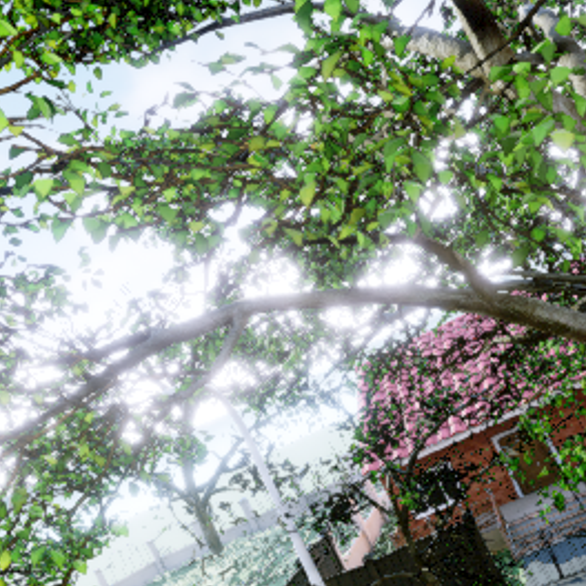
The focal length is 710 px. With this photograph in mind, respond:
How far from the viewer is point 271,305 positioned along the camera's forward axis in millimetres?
7330

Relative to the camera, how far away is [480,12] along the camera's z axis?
6602mm

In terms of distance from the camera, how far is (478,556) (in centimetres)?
1766

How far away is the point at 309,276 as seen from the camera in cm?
853

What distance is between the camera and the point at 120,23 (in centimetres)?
747

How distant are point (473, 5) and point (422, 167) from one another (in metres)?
4.46

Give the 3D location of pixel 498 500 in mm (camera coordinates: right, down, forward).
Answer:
(6985, 7020, 22837)

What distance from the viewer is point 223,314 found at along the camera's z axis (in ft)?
24.2

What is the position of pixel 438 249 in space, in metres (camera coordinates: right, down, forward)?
(1.28, -0.36, 6.01)

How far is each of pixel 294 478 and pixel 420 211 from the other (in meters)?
41.4

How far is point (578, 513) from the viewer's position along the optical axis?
19.6m

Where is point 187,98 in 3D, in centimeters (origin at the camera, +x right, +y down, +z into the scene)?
(-53, -103, 398)

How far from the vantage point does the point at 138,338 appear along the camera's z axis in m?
7.82

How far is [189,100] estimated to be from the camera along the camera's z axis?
3.99 meters
